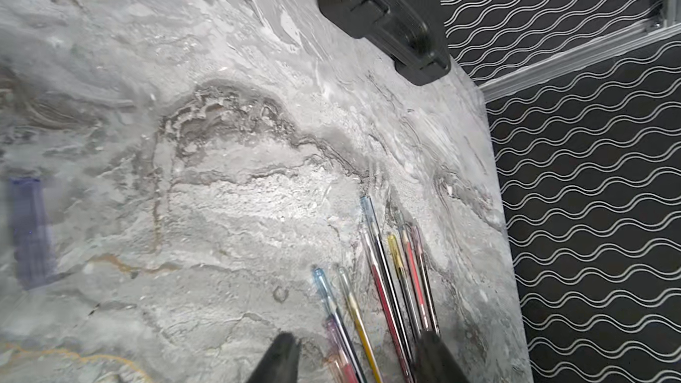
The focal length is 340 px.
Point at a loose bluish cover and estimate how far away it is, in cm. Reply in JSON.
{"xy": [31, 236], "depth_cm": 15.6}
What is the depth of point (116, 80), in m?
0.199
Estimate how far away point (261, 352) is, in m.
0.231
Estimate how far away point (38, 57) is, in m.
0.173
